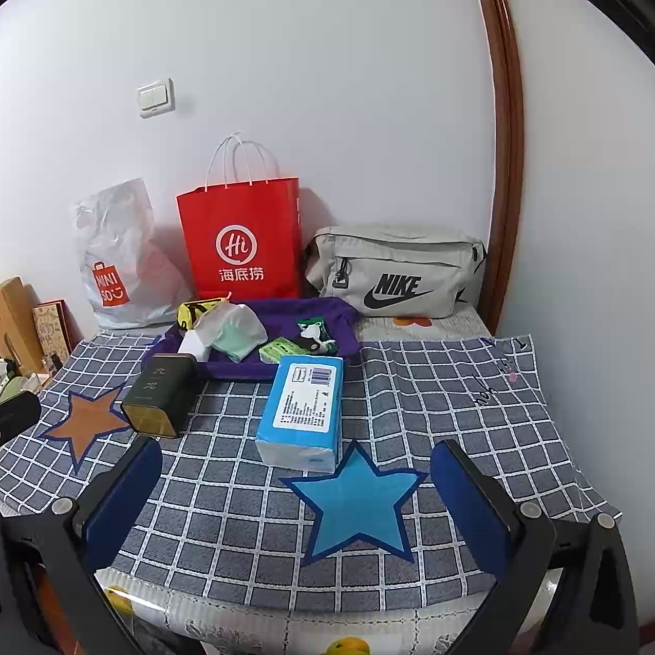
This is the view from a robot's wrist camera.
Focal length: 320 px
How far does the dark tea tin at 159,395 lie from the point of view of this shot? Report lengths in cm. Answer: Depth: 39.6 cm.
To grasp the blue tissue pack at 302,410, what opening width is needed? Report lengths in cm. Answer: Somewhere near 9.2 cm.
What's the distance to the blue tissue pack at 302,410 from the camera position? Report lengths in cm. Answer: I'd say 37.1 cm.
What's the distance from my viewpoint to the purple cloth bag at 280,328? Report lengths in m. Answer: It's 0.617 m away.
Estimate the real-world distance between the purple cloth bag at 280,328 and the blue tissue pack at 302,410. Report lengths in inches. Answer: I'd say 10.8 in.
